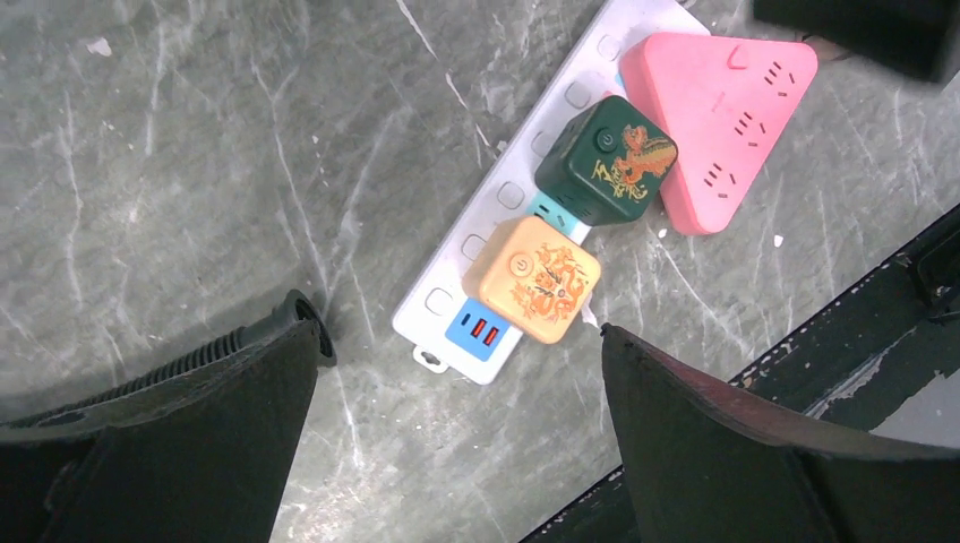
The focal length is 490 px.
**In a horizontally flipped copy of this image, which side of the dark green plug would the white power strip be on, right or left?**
Right

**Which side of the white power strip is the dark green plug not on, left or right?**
Left

